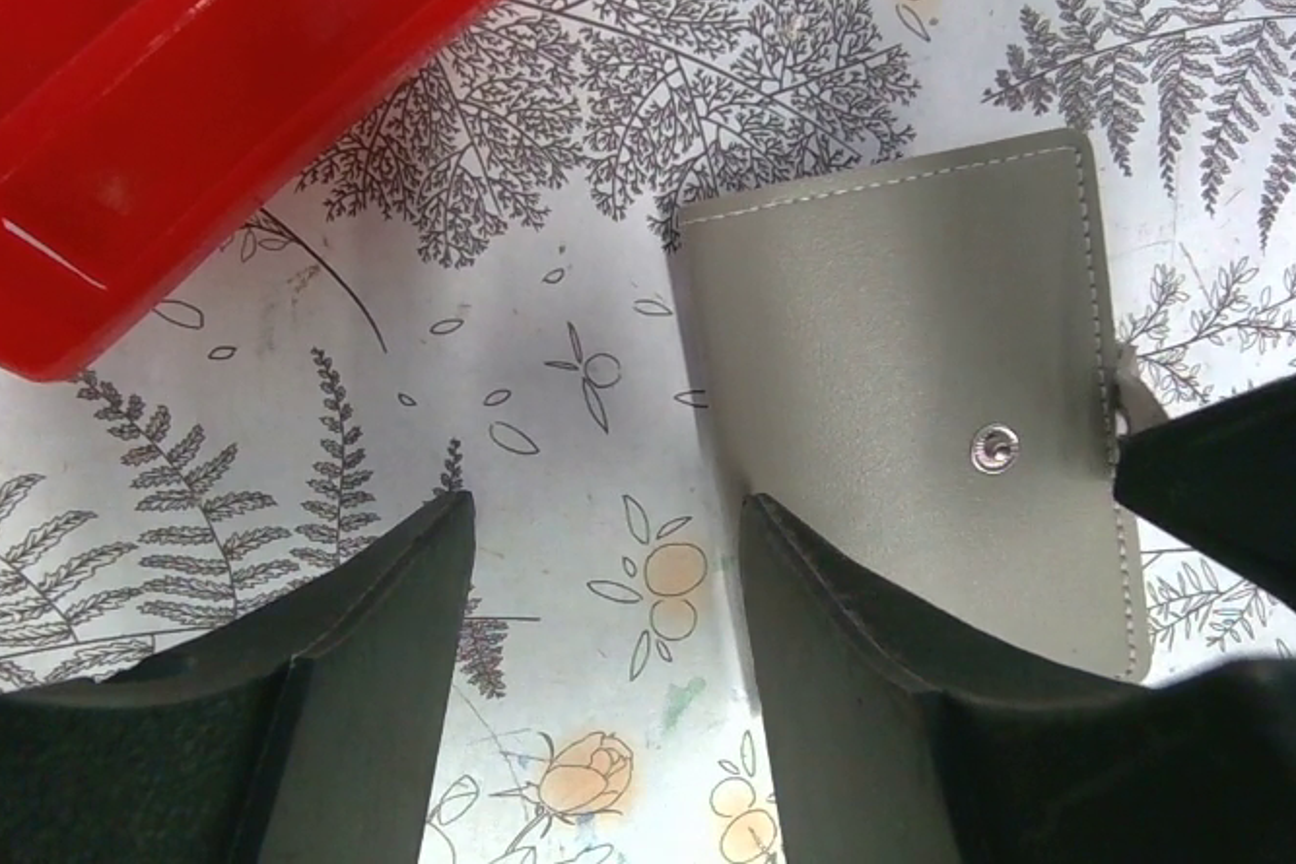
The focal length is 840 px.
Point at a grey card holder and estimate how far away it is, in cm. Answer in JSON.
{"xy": [904, 325], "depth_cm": 15.0}
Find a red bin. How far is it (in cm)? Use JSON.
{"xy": [68, 88], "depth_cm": 9.2}
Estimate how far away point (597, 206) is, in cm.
15.3
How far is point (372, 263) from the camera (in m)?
0.144
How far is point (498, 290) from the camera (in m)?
0.150
